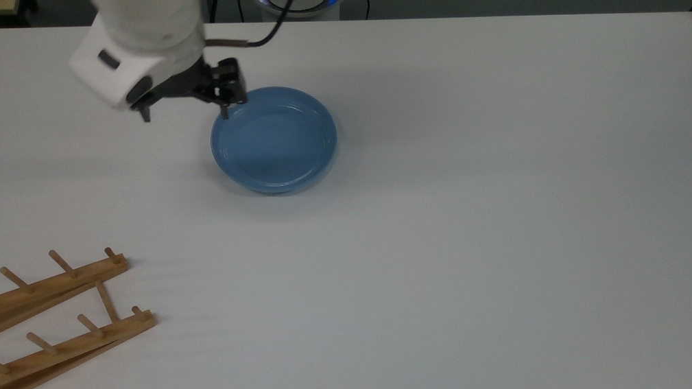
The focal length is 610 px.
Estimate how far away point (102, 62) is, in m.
0.546
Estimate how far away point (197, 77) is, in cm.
62.9
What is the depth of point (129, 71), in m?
0.545
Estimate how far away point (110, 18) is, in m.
0.513
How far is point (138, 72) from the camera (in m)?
0.545
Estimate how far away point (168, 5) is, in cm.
48.9
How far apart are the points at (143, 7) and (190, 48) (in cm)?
8.6
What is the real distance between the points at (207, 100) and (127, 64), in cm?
15.3
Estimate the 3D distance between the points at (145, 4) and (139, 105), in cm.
24.3
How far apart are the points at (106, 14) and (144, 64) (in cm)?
4.9
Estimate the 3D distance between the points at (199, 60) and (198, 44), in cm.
4.3
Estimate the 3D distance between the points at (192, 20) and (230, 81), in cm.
12.9
